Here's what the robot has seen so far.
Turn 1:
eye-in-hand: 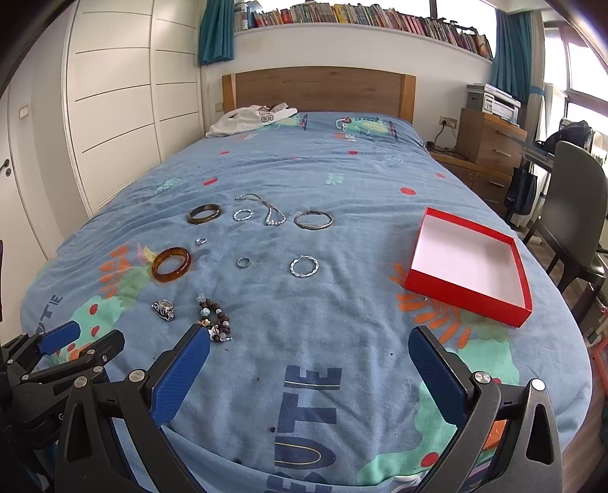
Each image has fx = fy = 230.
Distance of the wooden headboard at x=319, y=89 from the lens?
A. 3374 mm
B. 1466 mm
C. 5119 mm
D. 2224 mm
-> B
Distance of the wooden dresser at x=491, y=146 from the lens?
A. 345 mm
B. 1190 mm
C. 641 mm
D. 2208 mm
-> B
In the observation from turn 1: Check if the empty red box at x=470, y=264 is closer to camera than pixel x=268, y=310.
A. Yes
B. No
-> B
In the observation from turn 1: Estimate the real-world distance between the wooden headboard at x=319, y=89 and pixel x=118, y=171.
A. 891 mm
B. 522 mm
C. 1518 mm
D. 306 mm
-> C
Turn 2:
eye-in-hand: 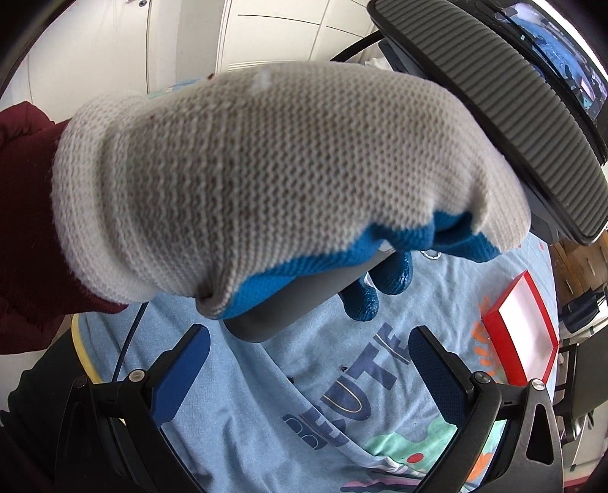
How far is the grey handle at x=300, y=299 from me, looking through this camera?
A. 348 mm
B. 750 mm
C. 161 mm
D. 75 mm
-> D
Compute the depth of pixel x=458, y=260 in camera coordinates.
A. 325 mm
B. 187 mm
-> A
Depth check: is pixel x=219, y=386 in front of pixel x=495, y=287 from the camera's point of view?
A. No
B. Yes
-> B
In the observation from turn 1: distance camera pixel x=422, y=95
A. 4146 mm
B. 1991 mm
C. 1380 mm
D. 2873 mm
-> C
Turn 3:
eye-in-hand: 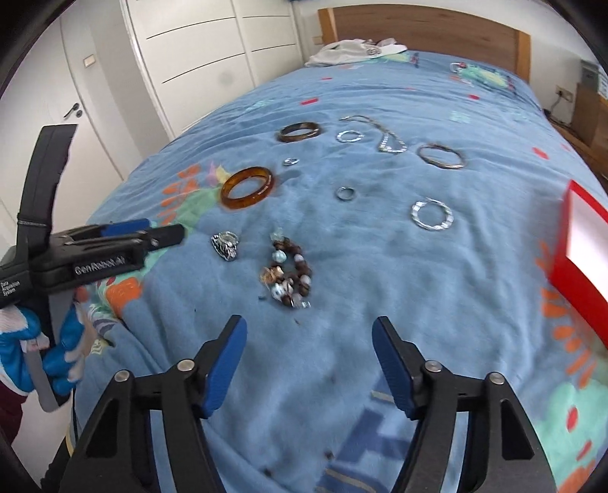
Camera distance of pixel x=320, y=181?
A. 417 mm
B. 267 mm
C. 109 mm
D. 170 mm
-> B
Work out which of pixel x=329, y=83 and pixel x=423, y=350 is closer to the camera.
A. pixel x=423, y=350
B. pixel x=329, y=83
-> A
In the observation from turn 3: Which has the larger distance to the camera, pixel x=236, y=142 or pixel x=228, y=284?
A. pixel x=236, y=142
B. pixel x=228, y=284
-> A
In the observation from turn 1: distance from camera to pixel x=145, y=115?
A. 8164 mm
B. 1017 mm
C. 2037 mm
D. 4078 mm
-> B
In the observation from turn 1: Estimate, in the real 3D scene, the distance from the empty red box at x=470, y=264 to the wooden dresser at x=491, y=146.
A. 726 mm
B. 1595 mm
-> B
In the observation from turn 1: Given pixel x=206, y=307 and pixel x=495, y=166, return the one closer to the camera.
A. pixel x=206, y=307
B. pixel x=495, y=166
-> A
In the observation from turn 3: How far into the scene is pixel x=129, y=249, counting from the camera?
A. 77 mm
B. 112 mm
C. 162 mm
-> B
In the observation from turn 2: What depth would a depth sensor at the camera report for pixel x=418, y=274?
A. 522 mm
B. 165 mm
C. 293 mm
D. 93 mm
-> C
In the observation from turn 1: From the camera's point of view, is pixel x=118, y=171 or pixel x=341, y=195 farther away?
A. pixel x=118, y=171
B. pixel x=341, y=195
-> A
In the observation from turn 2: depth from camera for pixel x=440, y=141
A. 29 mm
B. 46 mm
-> A
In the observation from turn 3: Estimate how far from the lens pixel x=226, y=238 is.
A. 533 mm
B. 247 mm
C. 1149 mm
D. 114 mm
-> B
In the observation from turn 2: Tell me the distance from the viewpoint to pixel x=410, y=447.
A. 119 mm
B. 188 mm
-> B
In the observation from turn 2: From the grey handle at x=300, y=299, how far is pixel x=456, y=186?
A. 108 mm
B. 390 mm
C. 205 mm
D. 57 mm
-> D
